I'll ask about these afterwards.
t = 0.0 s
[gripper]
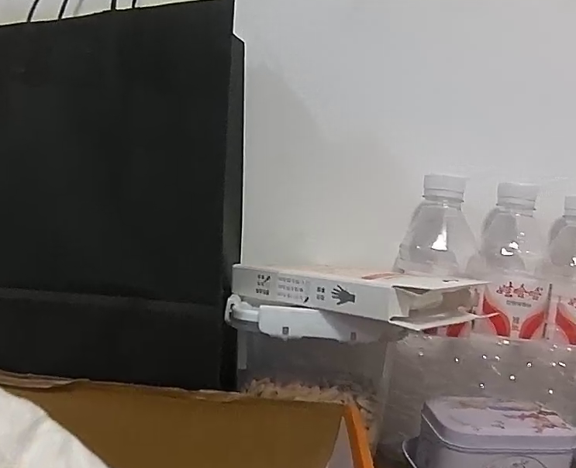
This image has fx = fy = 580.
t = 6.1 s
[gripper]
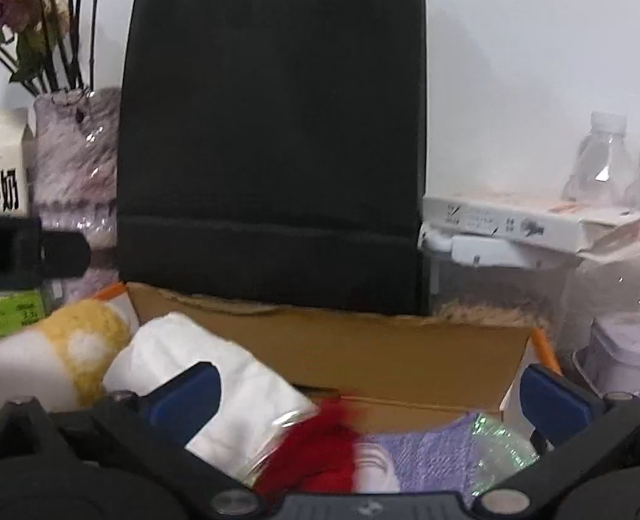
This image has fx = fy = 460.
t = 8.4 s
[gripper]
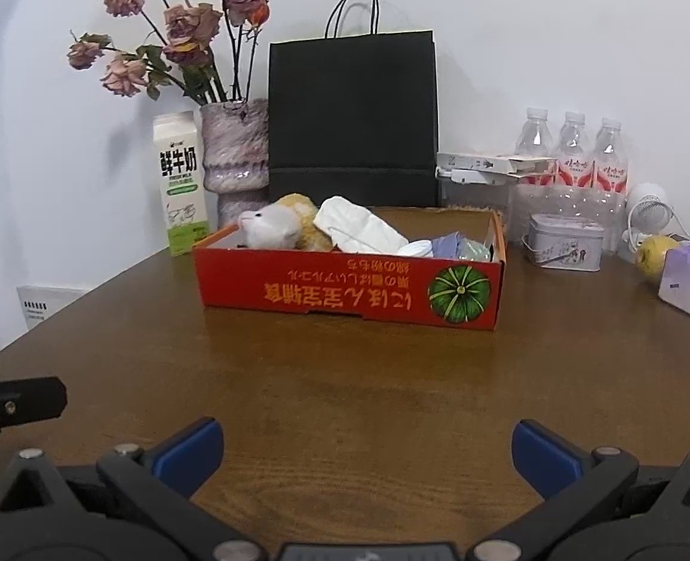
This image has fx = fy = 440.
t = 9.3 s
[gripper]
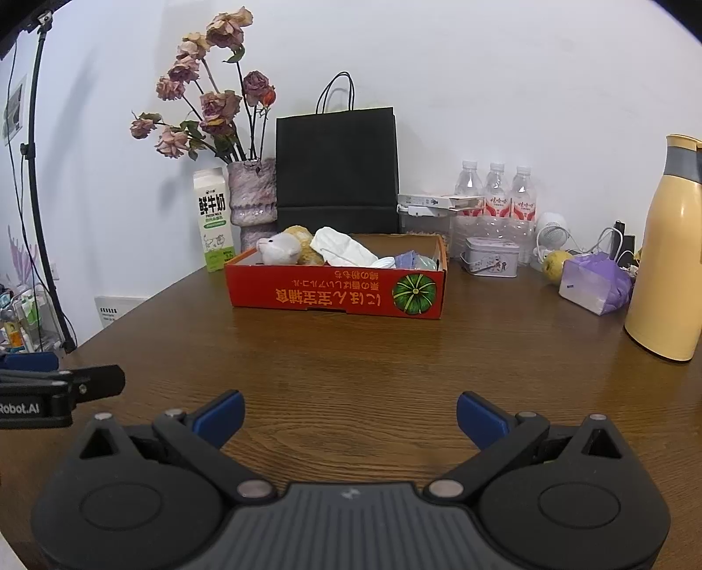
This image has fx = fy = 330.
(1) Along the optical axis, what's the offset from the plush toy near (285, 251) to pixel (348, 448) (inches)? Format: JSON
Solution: {"answer_in": -8.2}
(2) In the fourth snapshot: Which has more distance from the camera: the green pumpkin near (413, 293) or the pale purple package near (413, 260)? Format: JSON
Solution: {"answer": "pale purple package"}
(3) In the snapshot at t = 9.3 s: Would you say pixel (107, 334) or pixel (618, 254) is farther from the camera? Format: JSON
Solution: {"answer": "pixel (618, 254)"}
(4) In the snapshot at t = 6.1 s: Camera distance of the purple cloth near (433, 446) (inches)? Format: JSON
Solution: {"answer_in": 7.3}
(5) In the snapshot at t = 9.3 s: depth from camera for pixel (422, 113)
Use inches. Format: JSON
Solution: {"answer_in": 24.0}
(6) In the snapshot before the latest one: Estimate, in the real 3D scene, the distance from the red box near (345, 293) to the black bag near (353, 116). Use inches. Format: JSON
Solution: {"answer_in": 11.9}
